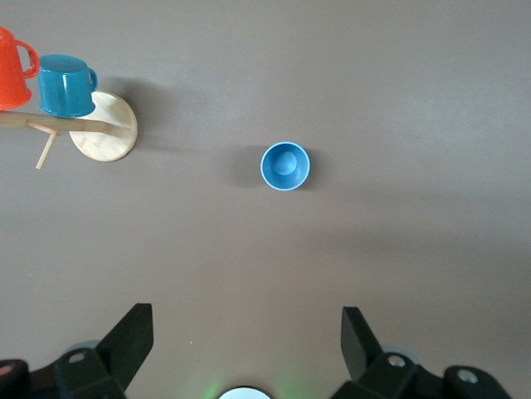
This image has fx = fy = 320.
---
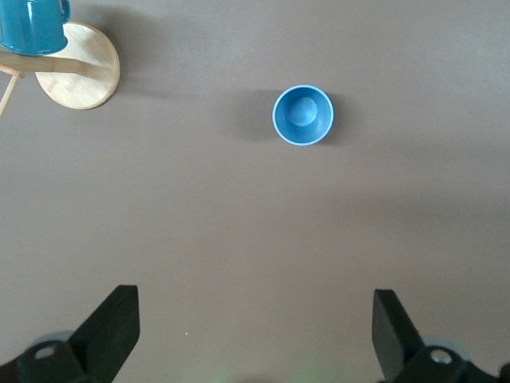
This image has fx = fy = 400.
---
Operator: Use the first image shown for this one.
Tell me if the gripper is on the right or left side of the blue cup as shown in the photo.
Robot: right
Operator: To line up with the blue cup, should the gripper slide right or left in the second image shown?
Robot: left
